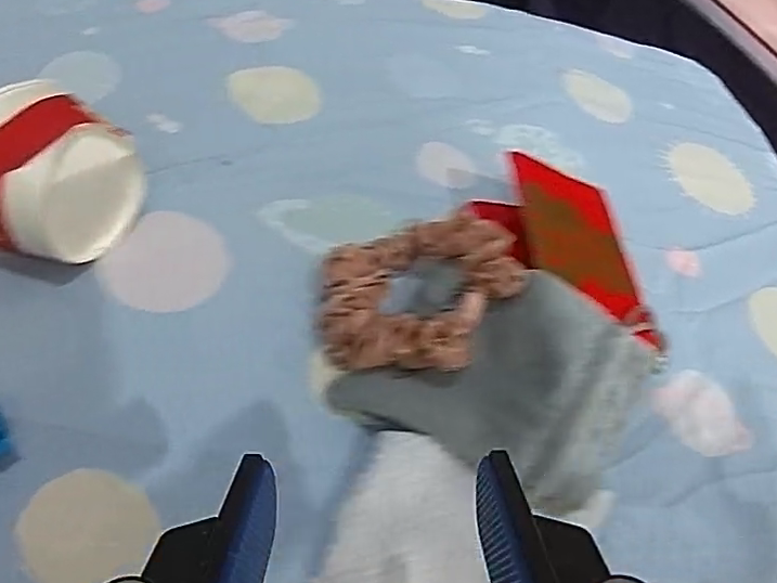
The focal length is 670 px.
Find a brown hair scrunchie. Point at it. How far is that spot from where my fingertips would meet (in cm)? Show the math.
Where the fingertips would meet: pixel (372, 468), depth ≈ 13.1 cm
Brown hair scrunchie: pixel (361, 337), depth ≈ 22.4 cm
Ahead = object depth − fingertip depth = 22.4 − 13.1 = 9.3 cm
Right of the fingertips ≈ -0.4 cm
Down from the fingertips ≈ -2.0 cm
Distance = √(ahead² + right² + down²) = √(9.3² + (-0.4)² + (-2.0)²) = 9.5 cm
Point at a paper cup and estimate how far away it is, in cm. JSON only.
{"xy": [24, 170], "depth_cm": 19.9}
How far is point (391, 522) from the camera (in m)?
0.192
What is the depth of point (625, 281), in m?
0.252
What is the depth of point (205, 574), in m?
0.083
